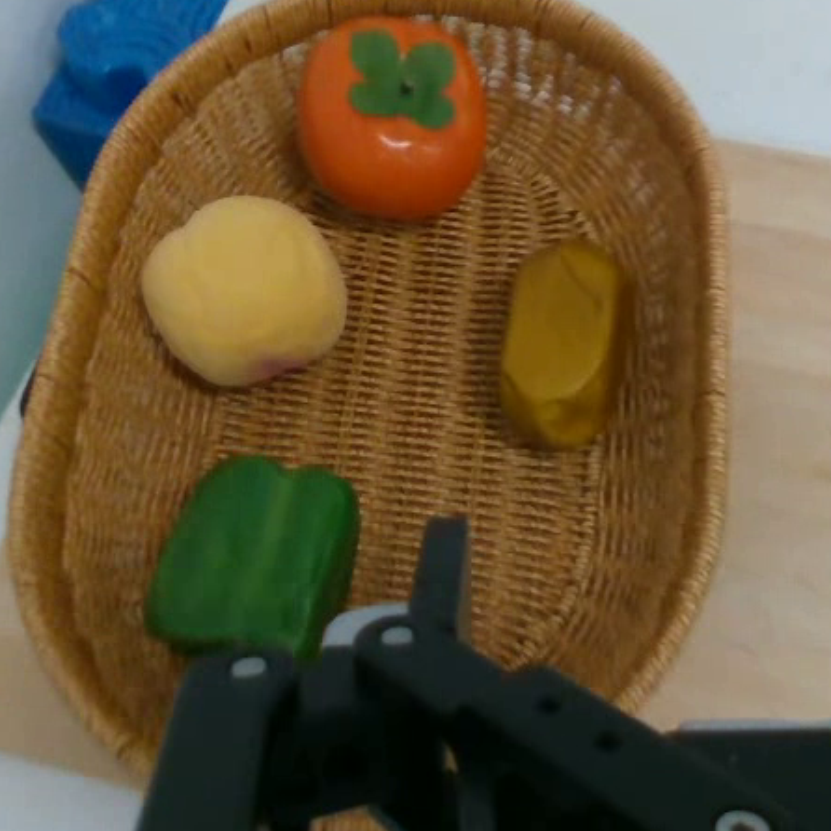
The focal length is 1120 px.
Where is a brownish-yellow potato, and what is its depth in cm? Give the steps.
Position in the image: (571, 302)
Edge pixels: (548, 446), (583, 241)
Span in the image = √((583 - 548)² + (446 - 241)²) = 208 px
Actual span ≈ 8.8 cm
Depth = focal length · actual span / span in the image = 1120 · 8.8 / 208 = 47.4 cm
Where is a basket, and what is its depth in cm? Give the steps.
Position in the image: (599, 539)
Edge pixels: (38, 373), (725, 373)
Span in the image = 725 - 38 = 687 px
Actual span ≈ 26.3 cm
Depth = focal length · actual span / span in the image = 1120 · 26.3 / 687 = 42.9 cm
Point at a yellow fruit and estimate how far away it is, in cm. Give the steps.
Position in the image: (243, 287)
Edge pixels: (167, 342), (323, 241)
Span in the image = √((323 - 167)² + (342 - 241)²) = 186 px
Actual span ≈ 7.6 cm
Depth = focal length · actual span / span in the image = 1120 · 7.6 / 186 = 45.8 cm
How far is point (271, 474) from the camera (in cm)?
43.0
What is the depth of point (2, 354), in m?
0.716
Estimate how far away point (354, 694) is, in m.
0.134
